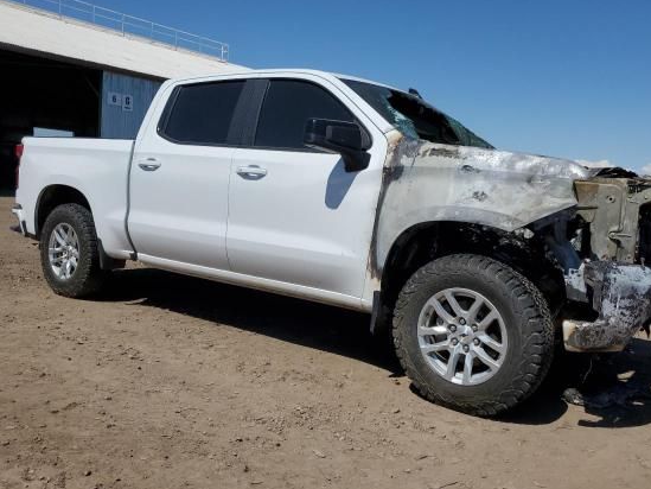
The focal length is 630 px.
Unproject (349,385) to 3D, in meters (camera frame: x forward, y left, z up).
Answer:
(4.04, -0.15, -0.90)

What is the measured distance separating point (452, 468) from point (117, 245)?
139 inches

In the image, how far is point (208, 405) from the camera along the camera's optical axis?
3.53 metres

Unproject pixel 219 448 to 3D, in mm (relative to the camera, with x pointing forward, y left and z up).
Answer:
(3012, 502, -968)

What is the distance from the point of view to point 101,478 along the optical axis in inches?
104

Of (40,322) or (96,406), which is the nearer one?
(96,406)

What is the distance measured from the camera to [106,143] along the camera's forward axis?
5.48 m

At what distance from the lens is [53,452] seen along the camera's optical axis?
2.83 metres

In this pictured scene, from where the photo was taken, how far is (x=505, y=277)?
3.42 meters

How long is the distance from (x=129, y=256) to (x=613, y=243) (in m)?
3.78

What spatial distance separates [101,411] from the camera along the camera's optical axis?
3.34m

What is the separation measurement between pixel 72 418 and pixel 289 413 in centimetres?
112

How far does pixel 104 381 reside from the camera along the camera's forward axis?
3.78 m

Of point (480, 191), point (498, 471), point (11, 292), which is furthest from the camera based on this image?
point (11, 292)

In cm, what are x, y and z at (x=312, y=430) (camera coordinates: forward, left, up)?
(331, 7, -98)

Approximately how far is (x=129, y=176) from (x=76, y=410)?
2379 millimetres

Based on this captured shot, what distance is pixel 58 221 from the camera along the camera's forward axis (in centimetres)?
576

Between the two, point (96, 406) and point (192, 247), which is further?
point (192, 247)

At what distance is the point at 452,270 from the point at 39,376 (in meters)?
2.51

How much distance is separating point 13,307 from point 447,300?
12.2 ft

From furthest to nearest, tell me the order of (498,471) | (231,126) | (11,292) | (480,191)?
(11,292), (231,126), (480,191), (498,471)

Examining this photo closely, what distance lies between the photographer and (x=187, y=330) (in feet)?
16.5

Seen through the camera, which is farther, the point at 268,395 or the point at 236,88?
the point at 236,88
